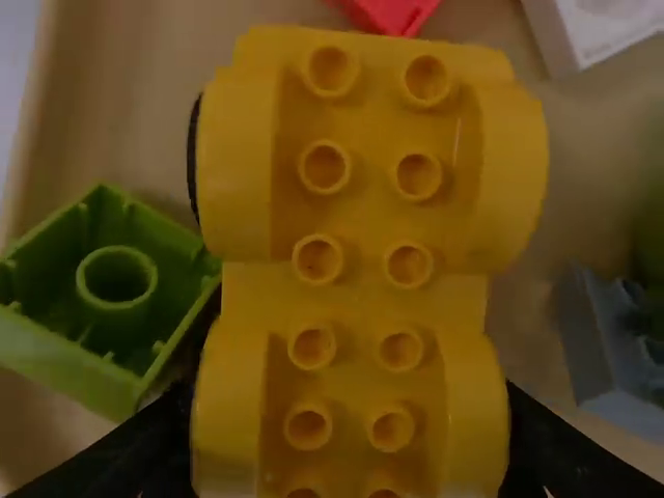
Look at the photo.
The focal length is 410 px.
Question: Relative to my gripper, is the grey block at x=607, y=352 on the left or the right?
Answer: right

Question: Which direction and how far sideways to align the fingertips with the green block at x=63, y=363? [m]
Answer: 0.05 to the left

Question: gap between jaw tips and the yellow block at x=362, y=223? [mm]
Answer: 48

